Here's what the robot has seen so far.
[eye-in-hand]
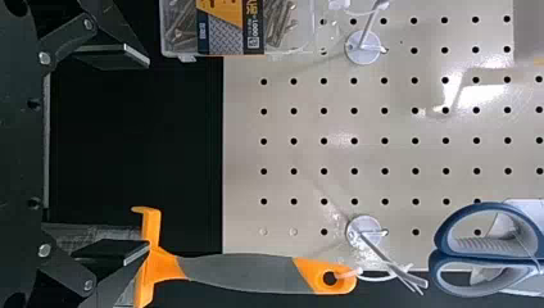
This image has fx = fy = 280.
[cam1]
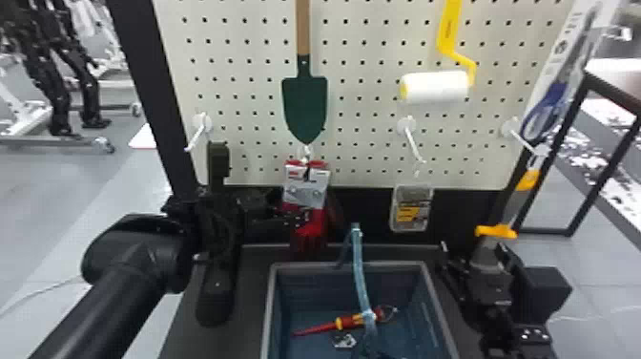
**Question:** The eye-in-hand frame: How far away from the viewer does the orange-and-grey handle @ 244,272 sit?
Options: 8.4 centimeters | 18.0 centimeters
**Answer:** 18.0 centimeters

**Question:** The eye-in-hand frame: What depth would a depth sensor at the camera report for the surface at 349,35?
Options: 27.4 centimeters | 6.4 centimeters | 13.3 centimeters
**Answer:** 27.4 centimeters

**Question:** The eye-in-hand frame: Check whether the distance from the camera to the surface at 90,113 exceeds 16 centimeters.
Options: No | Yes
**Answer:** Yes

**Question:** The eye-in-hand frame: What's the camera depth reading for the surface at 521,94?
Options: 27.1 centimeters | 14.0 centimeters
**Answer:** 27.1 centimeters

